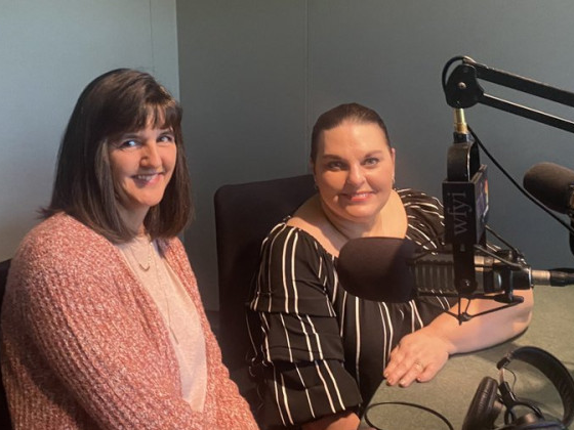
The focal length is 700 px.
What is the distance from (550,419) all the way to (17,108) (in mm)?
1438

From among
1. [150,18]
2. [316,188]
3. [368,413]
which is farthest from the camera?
[150,18]

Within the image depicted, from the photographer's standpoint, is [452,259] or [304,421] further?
[304,421]

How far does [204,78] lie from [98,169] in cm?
146

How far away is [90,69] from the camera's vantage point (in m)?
2.06

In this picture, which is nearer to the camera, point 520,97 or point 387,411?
point 387,411

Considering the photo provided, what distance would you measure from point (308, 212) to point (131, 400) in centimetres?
73

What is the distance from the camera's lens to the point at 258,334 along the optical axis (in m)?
1.60

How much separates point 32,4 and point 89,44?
0.83ft

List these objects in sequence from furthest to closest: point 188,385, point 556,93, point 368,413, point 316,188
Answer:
1. point 316,188
2. point 188,385
3. point 368,413
4. point 556,93

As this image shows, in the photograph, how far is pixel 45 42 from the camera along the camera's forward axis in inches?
73.4

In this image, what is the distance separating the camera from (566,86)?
211 cm

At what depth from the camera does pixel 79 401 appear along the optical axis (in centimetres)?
108

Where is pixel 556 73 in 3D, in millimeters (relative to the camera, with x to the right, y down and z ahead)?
(819, -432, 2103)

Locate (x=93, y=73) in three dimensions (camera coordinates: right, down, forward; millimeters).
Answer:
(-567, -417, 2082)

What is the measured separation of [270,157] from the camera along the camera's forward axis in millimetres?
2580

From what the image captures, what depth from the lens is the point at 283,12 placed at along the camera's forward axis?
2.44 meters

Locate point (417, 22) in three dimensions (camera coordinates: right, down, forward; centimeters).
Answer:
(42, -62, 224)

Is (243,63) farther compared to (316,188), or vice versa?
(243,63)

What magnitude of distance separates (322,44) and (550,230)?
3.21 ft

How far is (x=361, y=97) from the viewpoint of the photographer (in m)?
2.37

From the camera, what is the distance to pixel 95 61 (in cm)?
209

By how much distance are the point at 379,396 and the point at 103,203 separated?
58cm
